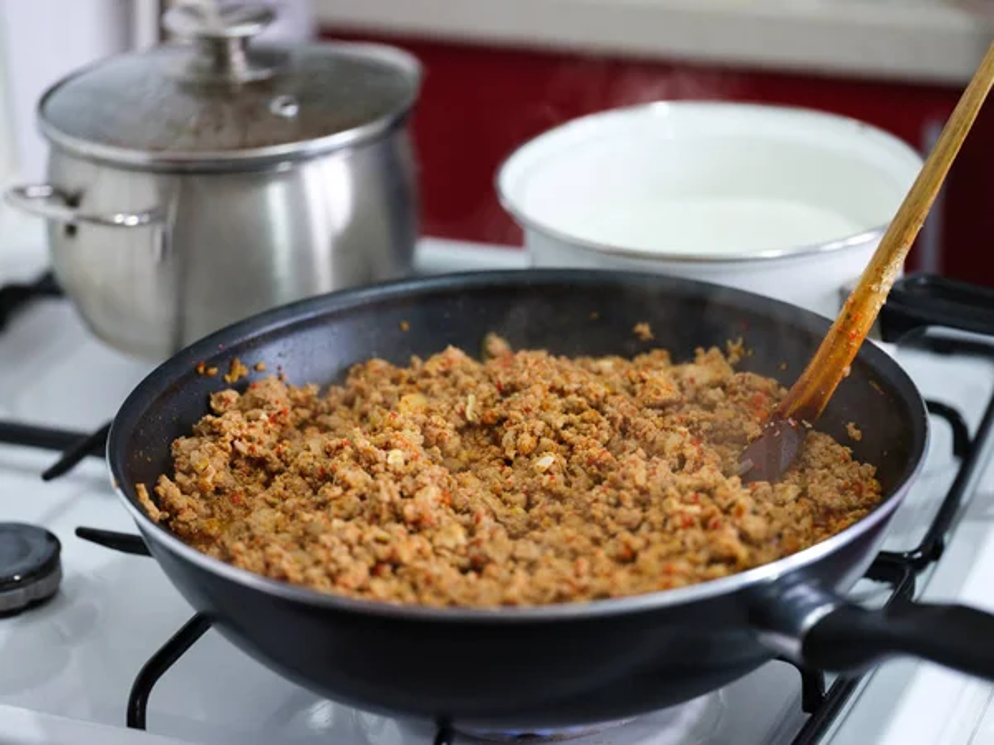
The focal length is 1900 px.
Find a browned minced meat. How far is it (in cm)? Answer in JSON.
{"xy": [502, 477], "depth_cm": 68.0}
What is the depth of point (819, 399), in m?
0.686
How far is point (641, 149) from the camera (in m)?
0.923
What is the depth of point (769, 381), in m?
0.729
